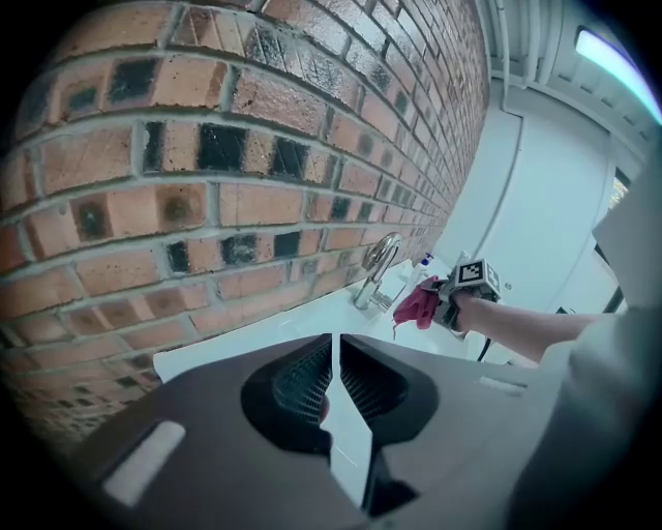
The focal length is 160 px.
Query: Could you tell me how far apart the spot at pixel (455, 152) and the faucet seen at (382, 268) really are? Don't use digits.
Result: seventy-two centimetres
Query: The spot at pixel (445, 292) or the faucet seen at (382, 268): which one is farther away from the camera?
Result: the faucet seen at (382, 268)
Query: How much depth separates the spot at pixel (323, 128) from the cloth seen at (419, 305)? Don't use digits.
Result: twenty centimetres
Query: From where this photo was taken, how far away is the spot at pixel (325, 269)? Don't use digits.
Result: thirty-five centimetres
Query: Could you tell me how far apart the spot at pixel (397, 157) and the spot at pixel (325, 269) really are? Don't use digits.
Result: thirty centimetres
Query: Tell me the distance from the camera to the spot at pixel (222, 148). Don't use digits.
Result: eleven centimetres
